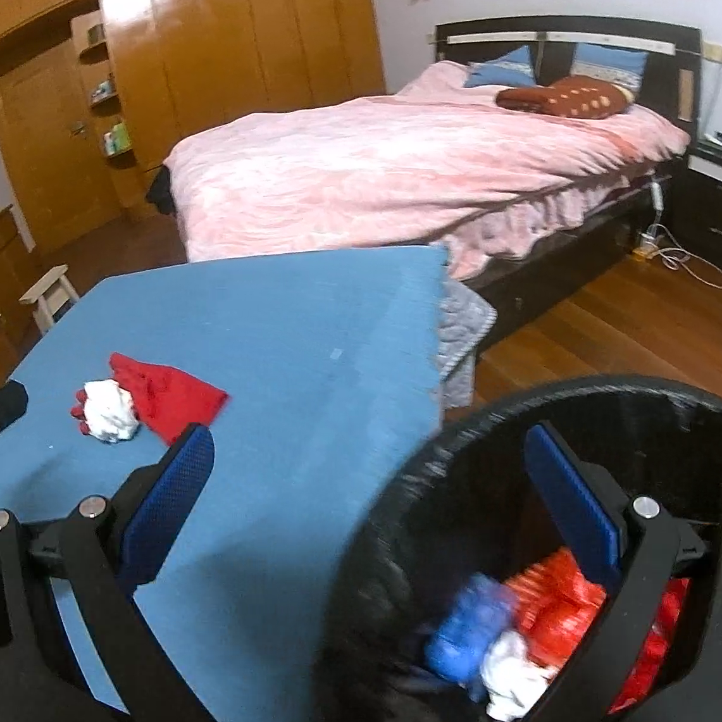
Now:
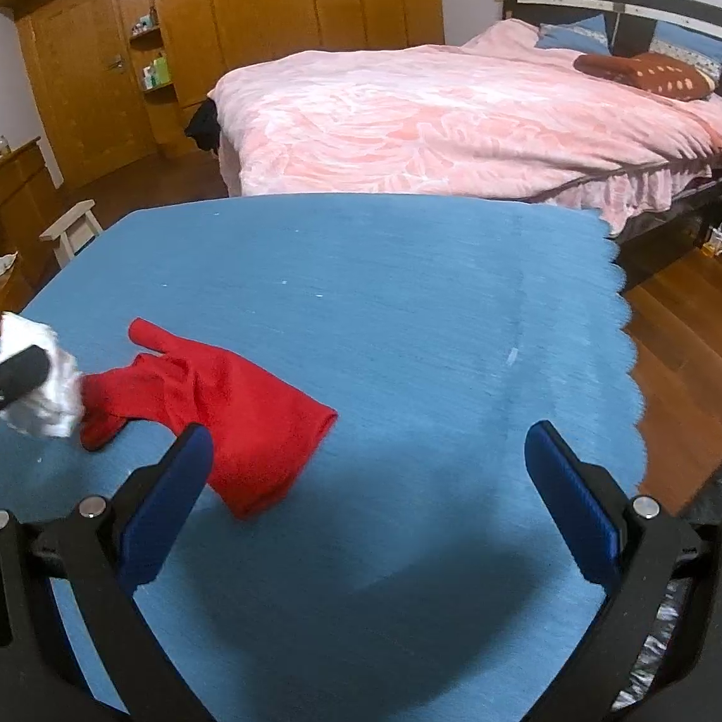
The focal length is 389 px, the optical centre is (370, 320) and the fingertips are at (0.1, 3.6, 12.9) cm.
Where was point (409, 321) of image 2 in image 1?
[279, 339]
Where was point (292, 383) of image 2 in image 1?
[207, 382]
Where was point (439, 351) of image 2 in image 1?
[294, 354]
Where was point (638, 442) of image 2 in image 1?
[428, 403]
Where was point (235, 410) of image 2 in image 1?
[172, 404]
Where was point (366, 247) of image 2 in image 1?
[262, 295]
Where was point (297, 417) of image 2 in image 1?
[206, 401]
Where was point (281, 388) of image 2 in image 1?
[201, 385]
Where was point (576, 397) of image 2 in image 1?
[377, 375]
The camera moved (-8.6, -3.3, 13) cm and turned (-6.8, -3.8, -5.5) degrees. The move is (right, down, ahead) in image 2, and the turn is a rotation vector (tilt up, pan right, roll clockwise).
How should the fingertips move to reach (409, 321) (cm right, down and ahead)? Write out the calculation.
Match in image 1: (279, 339)
Lens distortion: small
With the camera's turn undone = (279, 339) rotated by (6.8, 3.8, 5.5) degrees = (306, 285)
Disparity in x = 306 - 409 = -103 px
Pixels from centre = 306 - 370 = -64 px
Depth = (focal length * move right - pixels from centre * move ahead) / disparity = (389 * (-8.6) - (-64) * 13) / (-103) = (-3345.4 - (-832)) / (-103) = -2513.4 / (-103) = 24.4 cm
Right of the camera = (x - centre x) * depth / focal length = (409 - 370) * 24.4 / 389 = 2.4 cm
Down from the camera = (y - centre y) * depth / focal length = (321 - 320) * 24.4 / 389 = 0.1 cm
From the fingertips = (right, down, depth) - fingertips = (2.4, 0.1, 24.4) - (0.1, 3.6, 12.9) = (2.3, -3.5, 11.5) cm
Between the fingers? no
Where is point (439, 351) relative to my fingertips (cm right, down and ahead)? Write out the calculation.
Match in image 1: (294, 354)
Lens distortion: small
With the camera's turn undone = (294, 354) rotated by (6.8, 3.8, 5.5) degrees = (320, 302)
Disparity in x = 320 - 439 = -119 px
Pixels from centre = 320 - 370 = -50 px
Depth = (focal length * move right - pixels from centre * move ahead) / disparity = (389 * (-8.6) - (-50) * 13) / (-119) = (-3345.4 - (-650)) / (-119) = -2695.4 / (-119) = 22.7 cm
Right of the camera = (x - centre x) * depth / focal length = (439 - 370) * 22.7 / 389 = 4.0 cm
Down from the camera = (y - centre y) * depth / focal length = (351 - 320) * 22.7 / 389 = 1.8 cm
From the fingertips = (right, down, depth) - fingertips = (4.0, 1.8, 22.7) - (0.1, 3.6, 12.9) = (3.9, -1.8, 9.8) cm
Between the fingers? no
